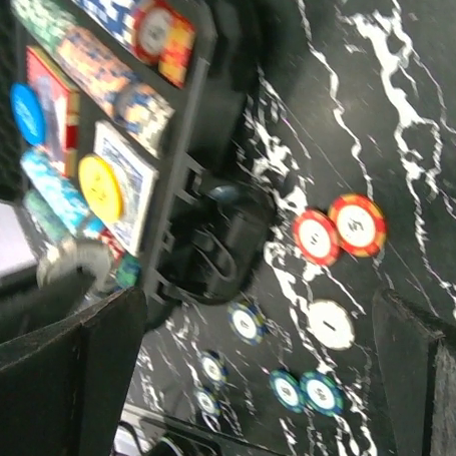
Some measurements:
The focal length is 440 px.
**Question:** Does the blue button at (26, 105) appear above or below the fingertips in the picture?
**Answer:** above

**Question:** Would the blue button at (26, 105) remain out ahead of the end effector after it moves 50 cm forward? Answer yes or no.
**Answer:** no

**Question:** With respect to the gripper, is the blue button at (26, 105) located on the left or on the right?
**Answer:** left

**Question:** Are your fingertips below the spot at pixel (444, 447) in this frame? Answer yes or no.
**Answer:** no

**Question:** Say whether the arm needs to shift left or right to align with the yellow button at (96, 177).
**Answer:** left

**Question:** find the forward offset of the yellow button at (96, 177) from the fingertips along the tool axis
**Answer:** around 16.4 cm

